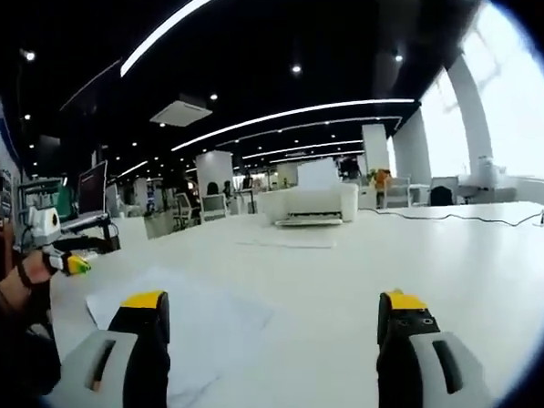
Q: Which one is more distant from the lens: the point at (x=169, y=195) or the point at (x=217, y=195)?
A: The point at (x=169, y=195) is further away.
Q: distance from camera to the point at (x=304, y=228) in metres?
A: The depth is 0.71 meters.
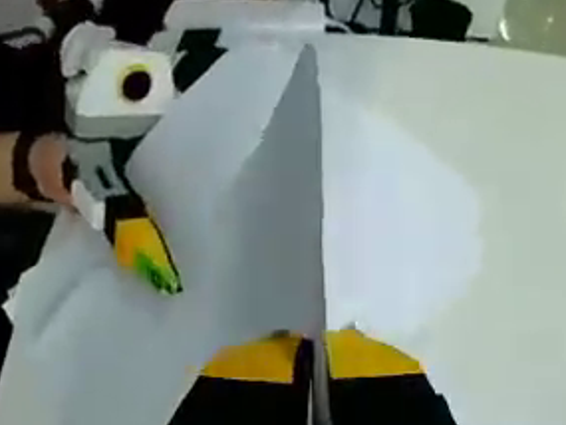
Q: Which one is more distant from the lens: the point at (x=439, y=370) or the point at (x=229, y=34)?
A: The point at (x=229, y=34) is further away.
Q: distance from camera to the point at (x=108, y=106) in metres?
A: The depth is 0.25 meters.
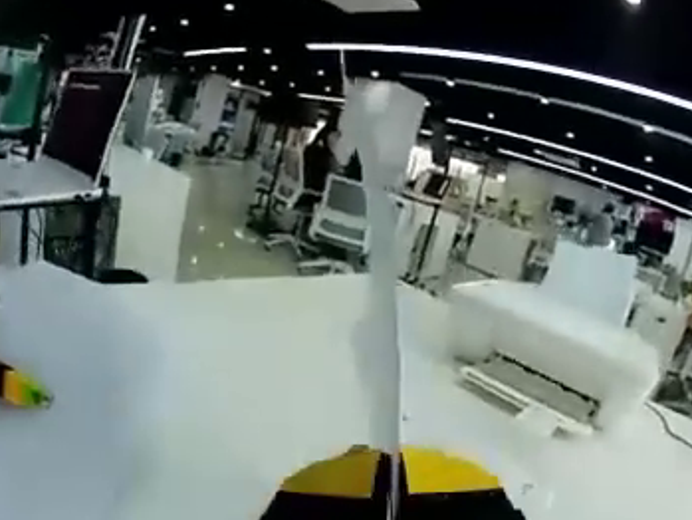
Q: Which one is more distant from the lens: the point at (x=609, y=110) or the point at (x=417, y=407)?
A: The point at (x=609, y=110) is further away.
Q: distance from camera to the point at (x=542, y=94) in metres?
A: The depth is 4.39 meters.
